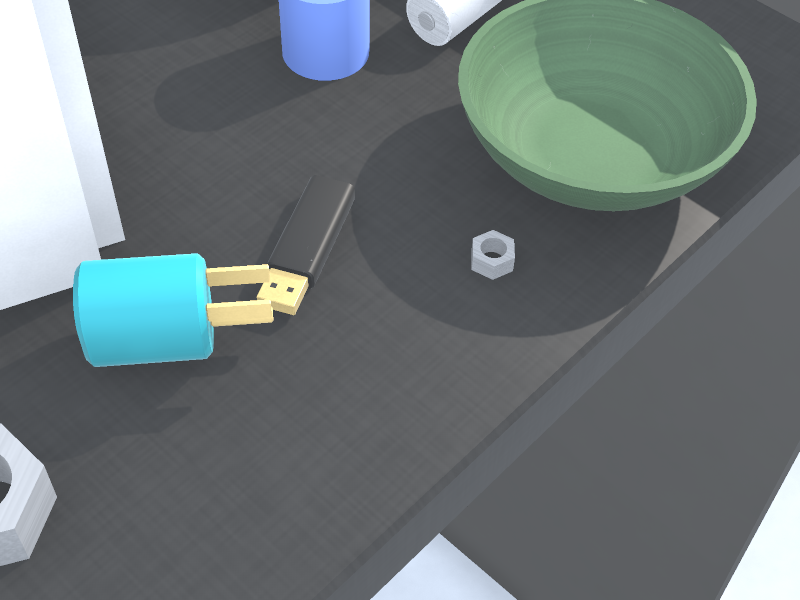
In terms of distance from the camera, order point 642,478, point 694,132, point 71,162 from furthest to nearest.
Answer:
point 642,478 → point 694,132 → point 71,162

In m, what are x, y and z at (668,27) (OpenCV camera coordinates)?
(0.091, -0.092, 0.414)

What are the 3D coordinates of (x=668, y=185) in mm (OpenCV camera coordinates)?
(80, -34, 361)

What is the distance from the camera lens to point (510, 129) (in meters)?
0.41

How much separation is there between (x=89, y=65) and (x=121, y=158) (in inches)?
1.93

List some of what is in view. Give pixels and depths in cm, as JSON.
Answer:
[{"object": "plug", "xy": [158, 307], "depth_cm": 33.2}, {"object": "bowl", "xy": [606, 100], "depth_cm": 42.2}]

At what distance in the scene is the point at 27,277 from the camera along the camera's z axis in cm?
35.7

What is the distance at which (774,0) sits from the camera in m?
0.62

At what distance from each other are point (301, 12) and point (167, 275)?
121 mm

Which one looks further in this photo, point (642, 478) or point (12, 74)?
point (642, 478)

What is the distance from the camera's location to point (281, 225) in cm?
38.9

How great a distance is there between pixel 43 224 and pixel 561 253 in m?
0.16

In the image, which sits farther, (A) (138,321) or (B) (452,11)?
(B) (452,11)

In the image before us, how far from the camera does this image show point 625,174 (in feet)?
1.31

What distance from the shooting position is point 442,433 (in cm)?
34.3

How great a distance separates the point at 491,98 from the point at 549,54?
0.103 ft

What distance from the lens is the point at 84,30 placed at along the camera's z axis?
1.461 ft

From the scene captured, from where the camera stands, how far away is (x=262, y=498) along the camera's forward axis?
329 millimetres
